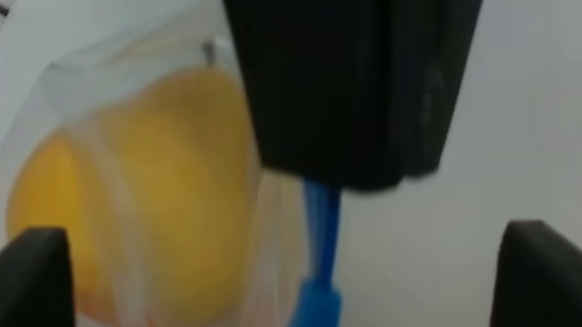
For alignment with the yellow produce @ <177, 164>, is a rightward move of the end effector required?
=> no
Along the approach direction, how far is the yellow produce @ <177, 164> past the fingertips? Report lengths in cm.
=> around 12.9 cm
